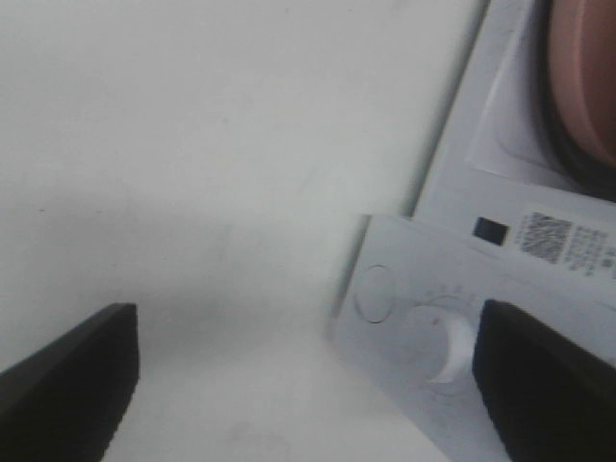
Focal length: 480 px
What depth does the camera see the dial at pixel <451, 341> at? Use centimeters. 23.4
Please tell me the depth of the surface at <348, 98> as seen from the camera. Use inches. 12.2
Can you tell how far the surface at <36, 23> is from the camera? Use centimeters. 22.4
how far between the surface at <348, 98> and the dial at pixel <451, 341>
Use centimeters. 16.2
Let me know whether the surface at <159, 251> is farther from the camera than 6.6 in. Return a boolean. True
